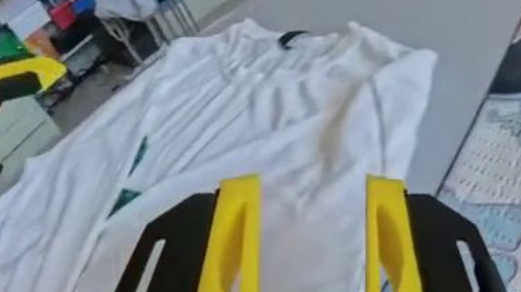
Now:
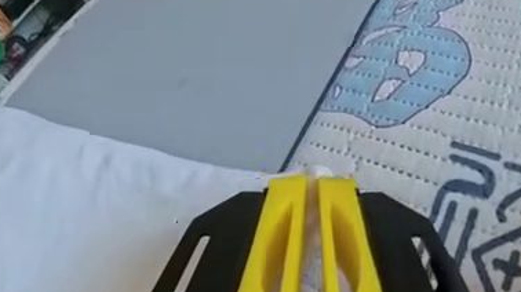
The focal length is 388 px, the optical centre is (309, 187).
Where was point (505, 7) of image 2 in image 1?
out of view
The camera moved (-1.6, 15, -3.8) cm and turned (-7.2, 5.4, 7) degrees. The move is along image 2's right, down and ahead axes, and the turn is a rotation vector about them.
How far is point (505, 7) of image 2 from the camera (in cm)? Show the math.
In image 1: out of view, so can't triangulate
Depth ≈ 23.4 cm
